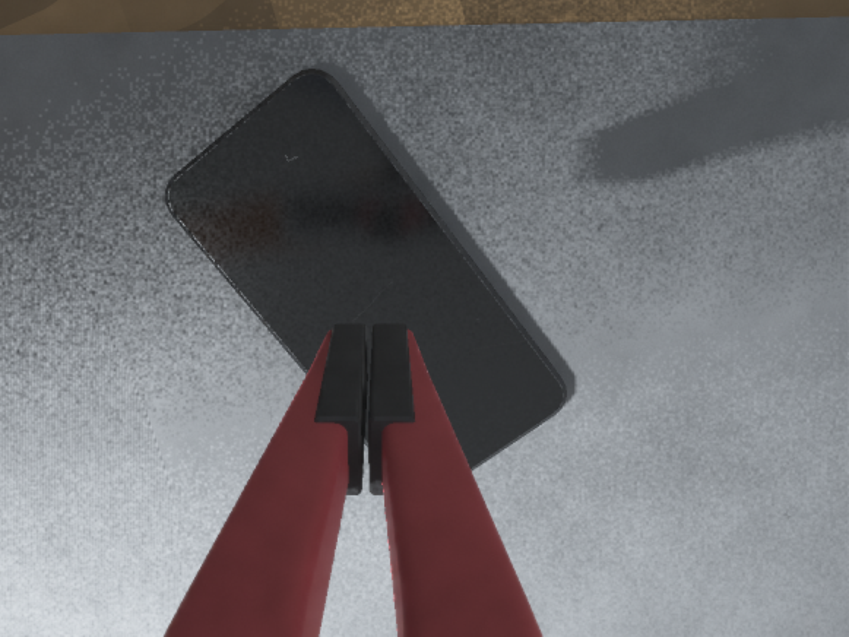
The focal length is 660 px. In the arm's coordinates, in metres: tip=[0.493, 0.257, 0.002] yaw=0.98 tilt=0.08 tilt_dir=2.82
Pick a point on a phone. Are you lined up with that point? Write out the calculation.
Phone: pixel (358, 257)
Going straight down, the gripper lands at: (381, 263)
Gap right in the picture ≈ -0.008 m
Gap up in the picture ≈ 0.003 m
Picture right, in the arm's axes = (cos(yaw), sin(yaw)) = (cos(0.98), sin(0.98)) = (0.557, 0.830)
Picture up, in the arm's axes = (-sin(yaw), cos(yaw)) = (-0.830, 0.557)
Move = gap right × picture right + gap up × picture up = -0.008 × (0.557, 0.830) + 0.003 × (-0.830, 0.557) = (-0.007, -0.005) m
New position = tip + move = (0.493, 0.257) + (-0.007, -0.005) = (0.486, 0.252) m
Distance to move = √((-0.007)² + (-0.005)²) = 0.009 m
Lined up (within 0.02 m)? 0.009 < 0.02, so yes
